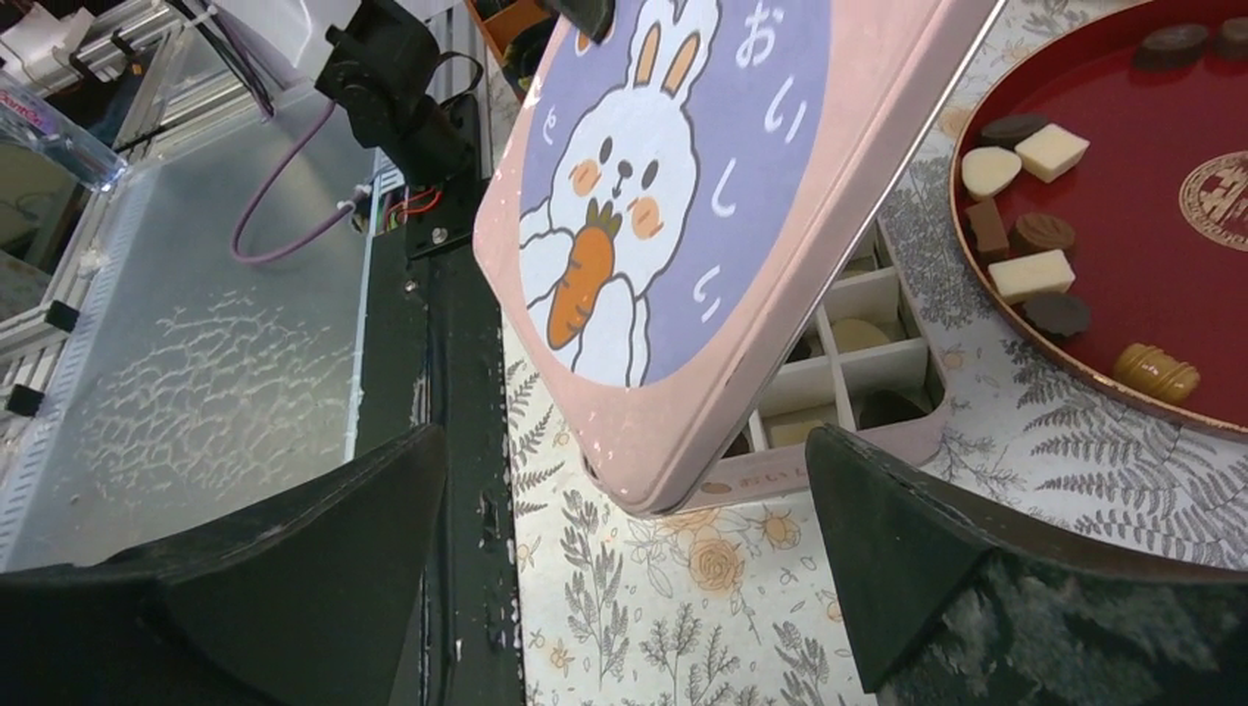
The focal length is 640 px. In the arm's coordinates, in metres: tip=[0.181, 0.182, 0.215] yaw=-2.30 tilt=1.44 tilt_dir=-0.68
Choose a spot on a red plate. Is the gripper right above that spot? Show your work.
Red plate: at (1150, 199)
Spot straight below the gripper: (670, 492)
Gap right in the picture ≈ 0.238 m
Gap up in the picture ≈ 0.201 m
Picture right, in the arm's axes = (cos(yaw), sin(yaw)) = (cos(-2.30), sin(-2.30)) = (-0.666, -0.746)
Picture up, in the arm's axes = (-sin(yaw), cos(yaw)) = (0.746, -0.666)
Move = gap right × picture right + gap up × picture up = 0.238 × (-0.666, -0.746) + 0.201 × (0.746, -0.666) = (-0.009, -0.311) m
Goal = tip + move = (0.181, 0.182) + (-0.009, -0.311) = (0.172, -0.129) m
Distance to move = √((-0.009)² + (-0.311)²) = 0.311 m
Lined up (within 0.02 m)? 0.311 ≥ 0.02, so no
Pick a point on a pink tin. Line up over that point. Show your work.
Pink tin: at (717, 133)
Spot straight below the gripper: (670, 492)
Gap right in the picture ≈ 0.030 m
Gap up in the picture ≈ 0.083 m
Picture right, in the arm's axes = (cos(yaw), sin(yaw)) = (cos(-2.30), sin(-2.30)) = (-0.666, -0.746)
Picture up, in the arm's axes = (-sin(yaw), cos(yaw)) = (0.746, -0.666)
Move = gap right × picture right + gap up × picture up = 0.030 × (-0.666, -0.746) + 0.083 × (0.746, -0.666) = (0.042, -0.078) m
Goal = tip + move = (0.181, 0.182) + (0.042, -0.078) = (0.223, 0.104) m
Distance to move = √(0.042² + (-0.078)²) = 0.089 m
Lined up already (within 0.02 m)? 0.089 ≥ 0.02, so no
